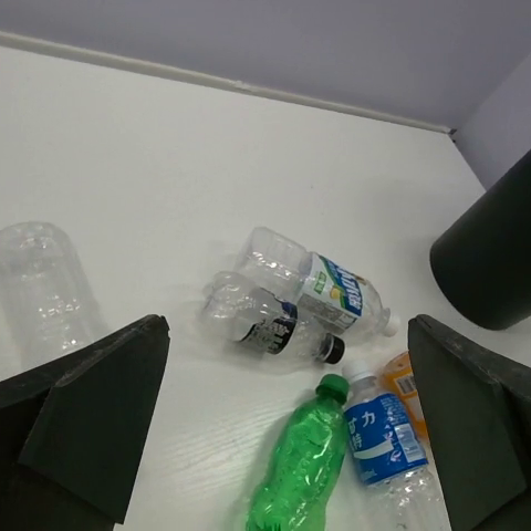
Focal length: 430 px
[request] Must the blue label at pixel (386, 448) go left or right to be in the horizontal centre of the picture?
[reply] Left.
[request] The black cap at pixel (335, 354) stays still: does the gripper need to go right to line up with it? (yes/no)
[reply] Yes.
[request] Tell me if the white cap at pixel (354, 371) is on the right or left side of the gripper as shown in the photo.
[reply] Right.
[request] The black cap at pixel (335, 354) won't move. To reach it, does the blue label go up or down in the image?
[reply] Up.
